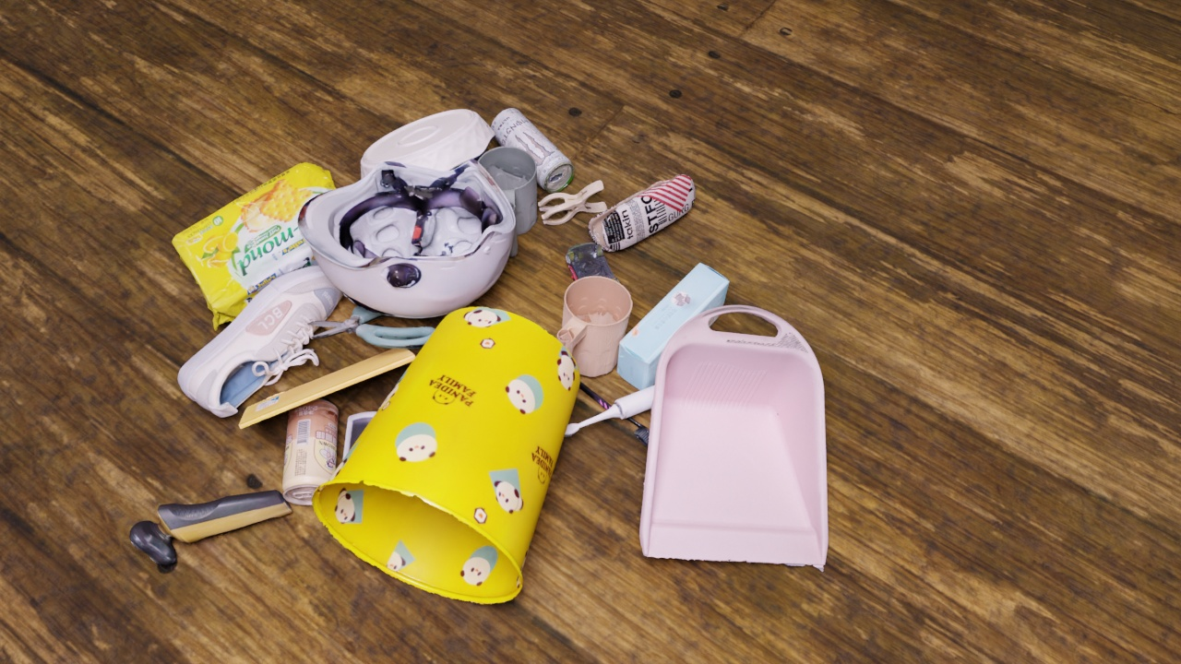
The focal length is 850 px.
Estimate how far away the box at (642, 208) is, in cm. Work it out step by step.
Edge pixels: (593, 240), (695, 186)
Physical size across the line of sight ≈ 16.5 cm
Size in pixels = √((695 - 593)² + (240 - 186)²) = 115 px
Depth = focal length × physical size / size in pixels = 850 × 16.5 / 115 = 122.0 cm
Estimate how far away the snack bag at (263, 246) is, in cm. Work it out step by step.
Edge pixels: (190, 271), (335, 186)
Physical size across the line of sight ≈ 22.9 cm
Size in pixels = √((335 - 190)² + (271 - 186)²) = 168 px
Depth = focal length × physical size / size in pixels = 850 × 22.9 / 168 = 115.9 cm
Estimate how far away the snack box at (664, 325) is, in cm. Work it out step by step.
Edge pixels: (717, 272), (622, 378)
Physical size across the line of sight ≈ 18.4 cm
Size in pixels = √((717 - 622)² + (378 - 272)²) = 142 px
Depth = focal length × physical size / size in pixels = 850 × 18.4 / 142 = 110.1 cm
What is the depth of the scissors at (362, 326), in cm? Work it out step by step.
Edge pixels: (316, 323), (428, 339)
Physical size across the line of sight ≈ 14.6 cm
Size in pixels = √((428 - 316)² + (339 - 323)²) = 113 px
Depth = focal length × physical size / size in pixels = 850 × 14.6 / 113 = 109.8 cm
